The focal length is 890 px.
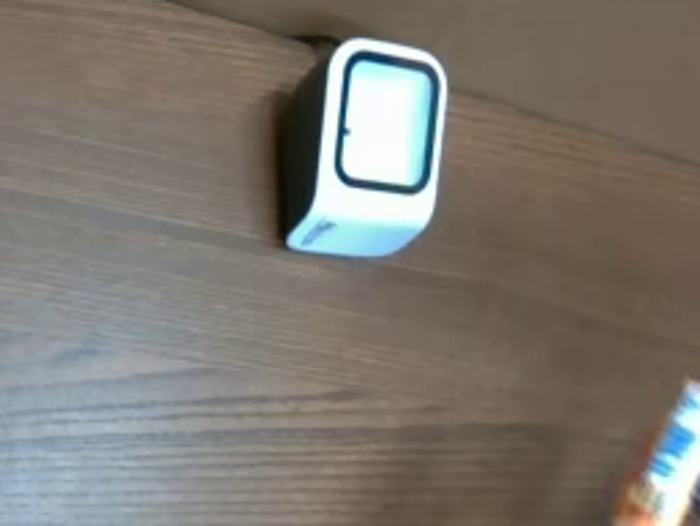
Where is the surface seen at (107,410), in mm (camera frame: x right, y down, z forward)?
(-145, 88, 511)

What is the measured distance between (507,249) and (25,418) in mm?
401

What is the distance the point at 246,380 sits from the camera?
1.867ft

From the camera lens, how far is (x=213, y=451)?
0.54 m

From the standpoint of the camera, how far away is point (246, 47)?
25.42 inches

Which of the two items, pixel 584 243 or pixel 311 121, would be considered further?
pixel 584 243

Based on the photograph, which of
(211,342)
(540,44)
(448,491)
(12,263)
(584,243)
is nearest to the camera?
(12,263)

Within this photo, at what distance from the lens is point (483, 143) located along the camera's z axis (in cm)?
74.5

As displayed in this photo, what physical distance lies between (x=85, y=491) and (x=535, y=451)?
347 millimetres

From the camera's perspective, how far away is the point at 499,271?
0.72 m

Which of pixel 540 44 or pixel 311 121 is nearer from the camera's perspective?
pixel 311 121

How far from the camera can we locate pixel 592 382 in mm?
734

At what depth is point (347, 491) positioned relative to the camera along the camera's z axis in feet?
1.92

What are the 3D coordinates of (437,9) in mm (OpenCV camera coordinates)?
(55, -173, 656)

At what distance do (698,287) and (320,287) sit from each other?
1.249 feet

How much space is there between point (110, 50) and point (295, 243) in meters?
0.18

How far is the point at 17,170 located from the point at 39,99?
5.2 centimetres

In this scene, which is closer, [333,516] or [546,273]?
[333,516]

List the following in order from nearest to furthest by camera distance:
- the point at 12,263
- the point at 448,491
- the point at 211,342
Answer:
the point at 12,263
the point at 211,342
the point at 448,491

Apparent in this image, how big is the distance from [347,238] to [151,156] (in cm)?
14.1

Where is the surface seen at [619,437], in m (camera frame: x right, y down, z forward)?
(0.206, 0.138, 0.734)

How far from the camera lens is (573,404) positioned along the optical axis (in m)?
0.72

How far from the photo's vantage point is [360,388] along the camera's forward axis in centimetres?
61.5
